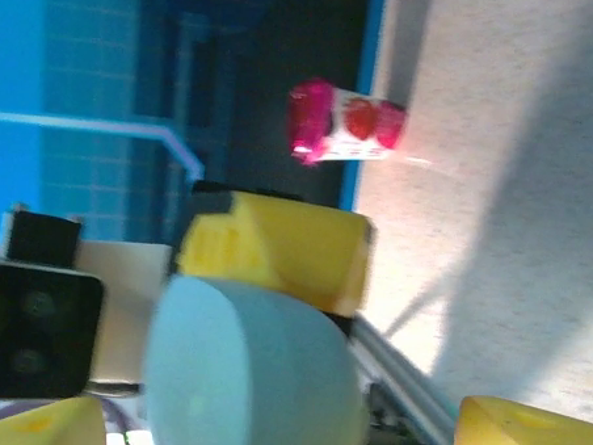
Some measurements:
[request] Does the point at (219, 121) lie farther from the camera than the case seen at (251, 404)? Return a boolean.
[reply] True
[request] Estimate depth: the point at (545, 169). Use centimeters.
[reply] 36.5 cm
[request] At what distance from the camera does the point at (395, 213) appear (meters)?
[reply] 0.572 m
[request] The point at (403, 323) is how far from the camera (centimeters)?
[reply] 53.6 cm
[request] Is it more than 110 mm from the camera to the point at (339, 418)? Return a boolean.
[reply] False
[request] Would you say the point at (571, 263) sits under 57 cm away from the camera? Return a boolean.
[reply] True
